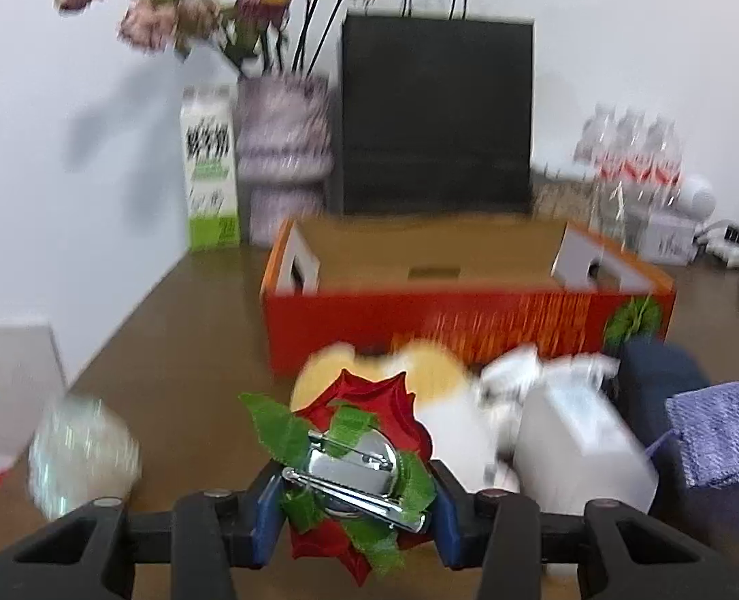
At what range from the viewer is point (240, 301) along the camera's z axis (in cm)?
52.1

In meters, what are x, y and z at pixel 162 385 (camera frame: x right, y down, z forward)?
(-0.160, 0.064, 0.366)

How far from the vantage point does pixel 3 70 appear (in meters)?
0.675

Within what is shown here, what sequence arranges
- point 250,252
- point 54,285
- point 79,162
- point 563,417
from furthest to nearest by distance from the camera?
point 54,285 > point 79,162 > point 250,252 > point 563,417

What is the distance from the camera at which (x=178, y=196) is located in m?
0.785

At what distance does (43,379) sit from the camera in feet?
2.929

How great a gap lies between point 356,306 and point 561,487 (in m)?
0.195

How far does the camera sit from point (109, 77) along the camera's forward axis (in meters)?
0.705

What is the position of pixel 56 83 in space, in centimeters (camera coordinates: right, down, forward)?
(-53.1, -38.8, 69.8)

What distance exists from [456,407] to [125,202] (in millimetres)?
734

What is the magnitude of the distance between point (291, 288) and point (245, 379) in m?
0.088

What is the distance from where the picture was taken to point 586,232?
53.1 cm

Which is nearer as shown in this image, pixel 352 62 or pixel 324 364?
pixel 324 364

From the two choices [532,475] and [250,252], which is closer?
[532,475]

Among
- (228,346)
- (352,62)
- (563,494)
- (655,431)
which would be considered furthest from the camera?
(352,62)

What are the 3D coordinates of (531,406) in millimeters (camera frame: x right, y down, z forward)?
(84, 54, 248)

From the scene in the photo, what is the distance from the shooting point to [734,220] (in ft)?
2.676

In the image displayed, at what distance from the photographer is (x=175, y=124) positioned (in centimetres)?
74.2

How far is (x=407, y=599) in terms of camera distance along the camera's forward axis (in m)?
0.197

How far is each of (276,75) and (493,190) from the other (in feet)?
1.075

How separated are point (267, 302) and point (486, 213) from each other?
43.5 centimetres

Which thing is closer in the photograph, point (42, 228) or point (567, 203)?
point (567, 203)

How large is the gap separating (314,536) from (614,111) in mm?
803
